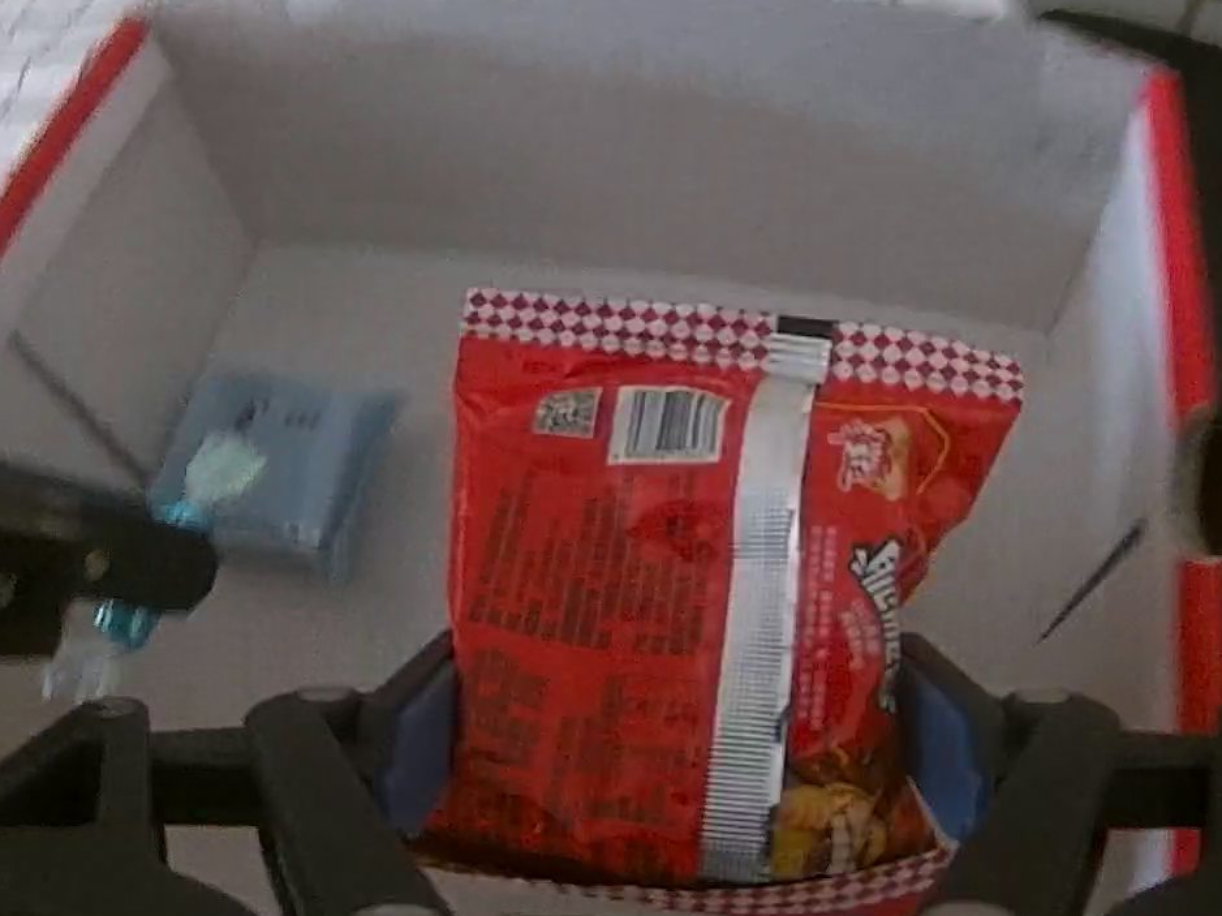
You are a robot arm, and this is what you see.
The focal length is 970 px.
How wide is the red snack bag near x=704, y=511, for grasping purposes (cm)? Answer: 6.3 centimeters
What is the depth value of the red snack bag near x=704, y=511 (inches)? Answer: 5.3 inches
